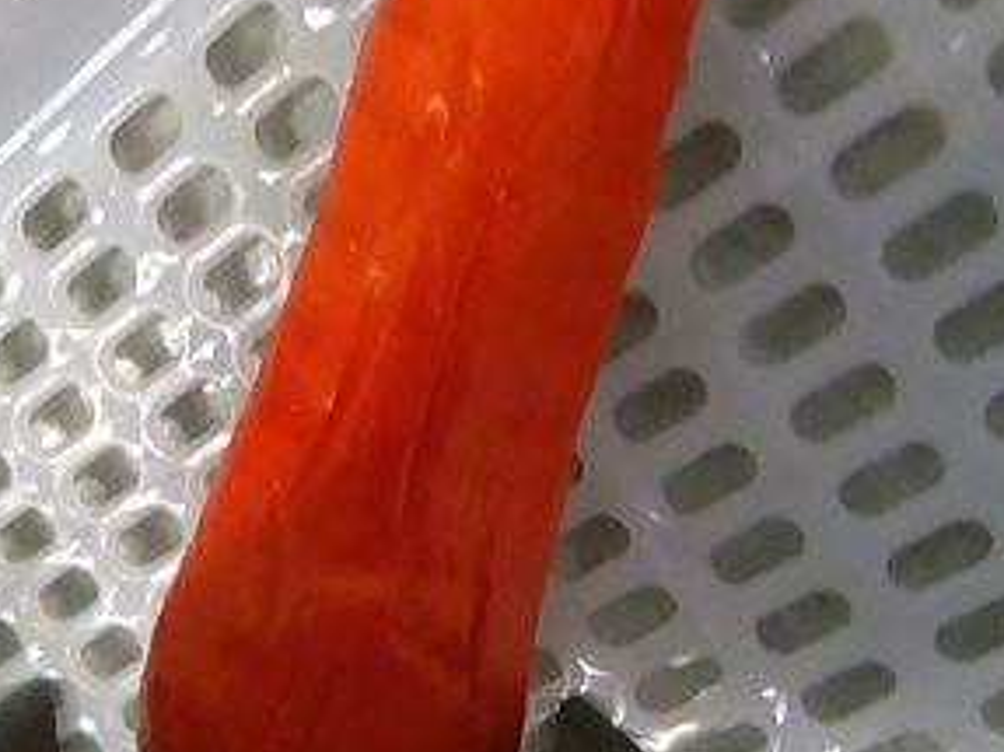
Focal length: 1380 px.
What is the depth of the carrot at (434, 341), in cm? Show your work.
Actual size ≈ 2.9 cm
Endpoints: (284, 305), (594, 380)
Size in the image = √((594 - 284)² + (380 - 305)²) = 319 px
Distance = focal length · actual size / size in the image = 1380 · 2.9 / 319 = 12.5 cm
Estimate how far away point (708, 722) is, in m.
0.158
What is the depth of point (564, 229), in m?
0.119
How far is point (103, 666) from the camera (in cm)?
18.6
